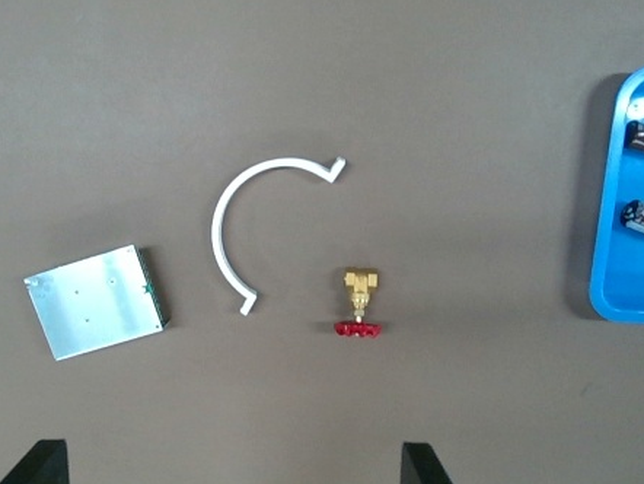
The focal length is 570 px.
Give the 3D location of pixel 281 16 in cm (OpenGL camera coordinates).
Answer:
(-4.3, 23.5, -59.5)

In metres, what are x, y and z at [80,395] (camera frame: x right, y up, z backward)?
(-0.287, -0.183, -0.642)

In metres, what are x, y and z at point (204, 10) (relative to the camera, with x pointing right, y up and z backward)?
(-0.123, 0.242, -0.590)

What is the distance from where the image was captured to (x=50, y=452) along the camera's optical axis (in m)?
0.13

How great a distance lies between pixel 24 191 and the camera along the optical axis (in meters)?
0.60

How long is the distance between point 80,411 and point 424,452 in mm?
612

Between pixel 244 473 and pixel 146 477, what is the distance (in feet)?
0.39

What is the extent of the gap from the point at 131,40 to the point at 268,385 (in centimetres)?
41.2

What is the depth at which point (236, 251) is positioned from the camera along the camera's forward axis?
62.8 cm

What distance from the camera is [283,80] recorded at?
0.60 meters

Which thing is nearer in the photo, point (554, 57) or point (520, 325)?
point (554, 57)

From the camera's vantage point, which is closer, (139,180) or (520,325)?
(139,180)

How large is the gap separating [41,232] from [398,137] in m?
0.41

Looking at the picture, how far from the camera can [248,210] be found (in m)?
0.62

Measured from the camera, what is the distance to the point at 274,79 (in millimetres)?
604

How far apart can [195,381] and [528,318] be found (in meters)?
0.39

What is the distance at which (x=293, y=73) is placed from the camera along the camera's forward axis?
0.60 meters

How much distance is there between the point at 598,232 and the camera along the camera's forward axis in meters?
0.61

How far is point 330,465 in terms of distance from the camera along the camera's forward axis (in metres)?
0.67

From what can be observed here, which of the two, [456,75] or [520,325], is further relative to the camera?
[520,325]

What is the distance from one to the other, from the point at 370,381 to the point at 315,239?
0.18m
